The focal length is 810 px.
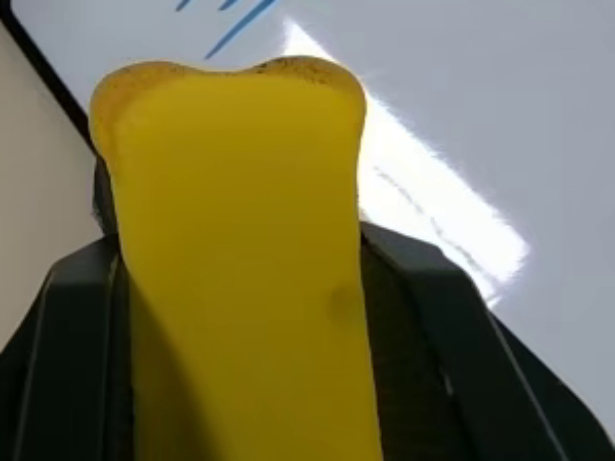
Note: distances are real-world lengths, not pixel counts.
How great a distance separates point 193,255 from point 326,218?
0.051ft

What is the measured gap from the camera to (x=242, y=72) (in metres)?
0.094

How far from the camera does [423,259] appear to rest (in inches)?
3.49

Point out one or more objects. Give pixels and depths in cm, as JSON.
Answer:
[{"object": "eraser", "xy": [244, 353], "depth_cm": 8.8}]

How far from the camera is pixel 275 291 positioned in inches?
3.50

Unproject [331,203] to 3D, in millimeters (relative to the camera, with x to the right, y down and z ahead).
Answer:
(2, -3, 92)

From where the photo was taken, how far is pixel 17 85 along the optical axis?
21.9cm

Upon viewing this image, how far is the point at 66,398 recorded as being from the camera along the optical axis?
6.6 cm

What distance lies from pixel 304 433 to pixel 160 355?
0.058 ft

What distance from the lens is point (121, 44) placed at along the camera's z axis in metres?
0.212

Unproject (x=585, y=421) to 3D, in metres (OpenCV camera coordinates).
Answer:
(0.022, 0.016, 0.072)

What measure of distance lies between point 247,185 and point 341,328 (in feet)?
0.061

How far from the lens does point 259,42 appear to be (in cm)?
20.4

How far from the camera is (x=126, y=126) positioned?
8.9cm

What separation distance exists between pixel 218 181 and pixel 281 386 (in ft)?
0.076
